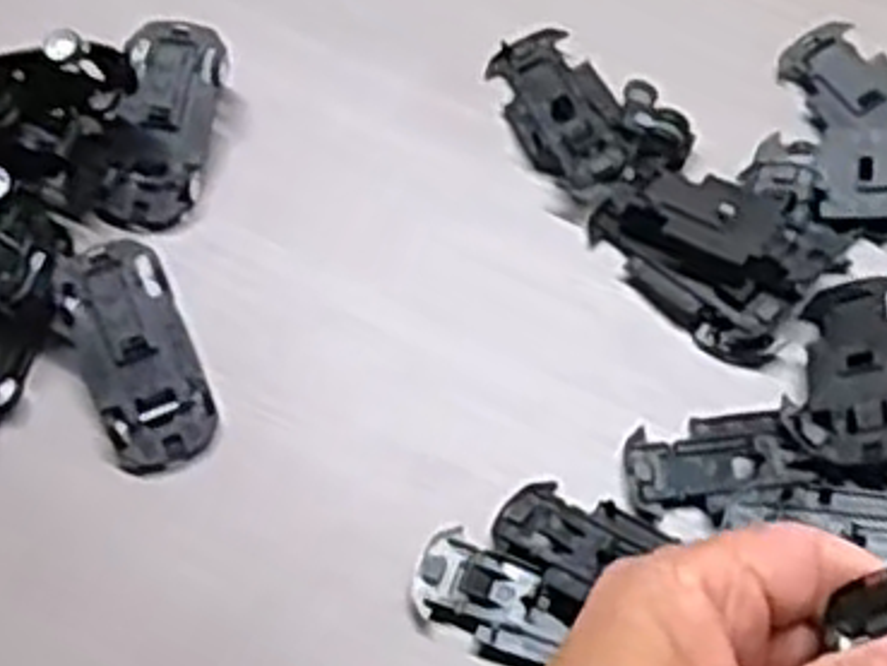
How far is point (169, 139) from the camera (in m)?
0.436
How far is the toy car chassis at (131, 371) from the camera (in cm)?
40.7
